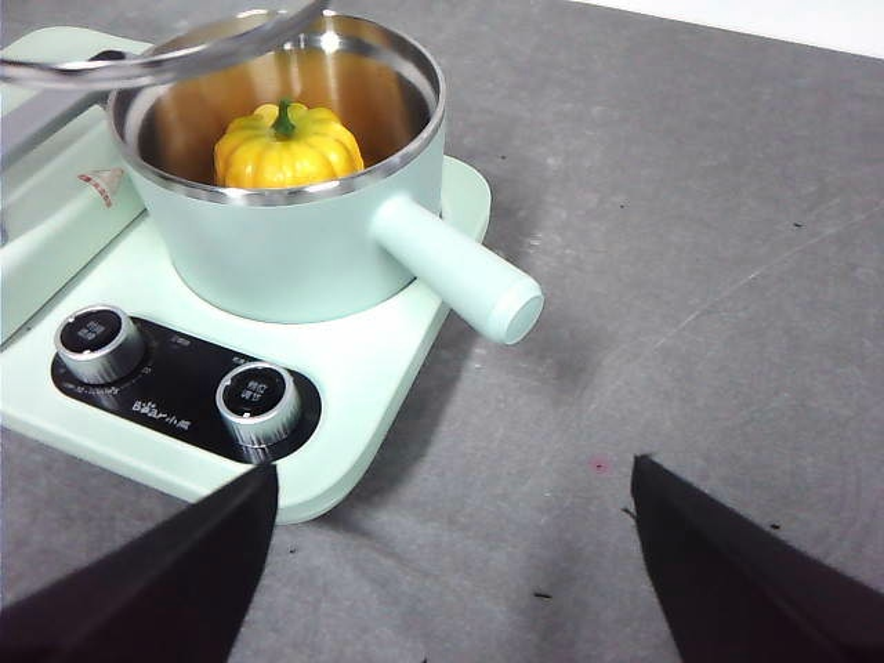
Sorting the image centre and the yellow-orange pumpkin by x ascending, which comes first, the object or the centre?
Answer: the object
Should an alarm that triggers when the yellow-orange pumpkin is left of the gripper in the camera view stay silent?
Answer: no
